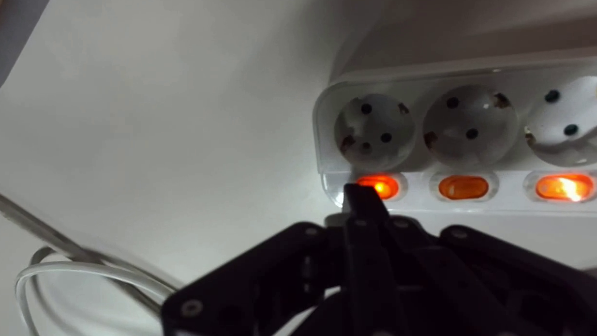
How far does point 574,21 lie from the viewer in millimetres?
173

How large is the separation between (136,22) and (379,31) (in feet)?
0.491

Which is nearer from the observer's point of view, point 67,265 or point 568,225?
point 568,225

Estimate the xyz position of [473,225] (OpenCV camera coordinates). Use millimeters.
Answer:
(110, 36, 224)

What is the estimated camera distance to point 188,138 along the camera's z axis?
247mm

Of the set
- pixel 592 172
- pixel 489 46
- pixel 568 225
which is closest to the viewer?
pixel 592 172

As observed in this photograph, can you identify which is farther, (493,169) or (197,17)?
(197,17)

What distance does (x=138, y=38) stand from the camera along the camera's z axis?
22.7 centimetres

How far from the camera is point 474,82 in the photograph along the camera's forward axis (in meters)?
0.157

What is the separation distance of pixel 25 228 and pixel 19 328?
6.22 inches

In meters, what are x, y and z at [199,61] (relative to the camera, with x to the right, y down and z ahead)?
(-0.063, -0.067, 0.224)

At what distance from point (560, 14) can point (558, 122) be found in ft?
0.178

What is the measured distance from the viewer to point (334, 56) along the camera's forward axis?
0.204 meters

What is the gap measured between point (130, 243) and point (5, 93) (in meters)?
0.147

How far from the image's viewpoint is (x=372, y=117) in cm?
18.8

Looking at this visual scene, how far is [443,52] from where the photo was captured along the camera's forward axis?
19.1 centimetres

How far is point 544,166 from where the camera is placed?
16.1cm

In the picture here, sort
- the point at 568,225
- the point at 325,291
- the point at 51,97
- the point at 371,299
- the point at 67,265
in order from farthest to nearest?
the point at 67,265
the point at 51,97
the point at 568,225
the point at 325,291
the point at 371,299

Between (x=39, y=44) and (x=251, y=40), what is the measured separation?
0.503ft

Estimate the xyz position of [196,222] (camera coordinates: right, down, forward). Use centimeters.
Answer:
(-7.9, 4.2, 27.3)

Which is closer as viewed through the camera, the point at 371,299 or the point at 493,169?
the point at 371,299

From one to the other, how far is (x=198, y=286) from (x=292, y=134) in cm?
14.7

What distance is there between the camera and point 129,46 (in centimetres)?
23.0
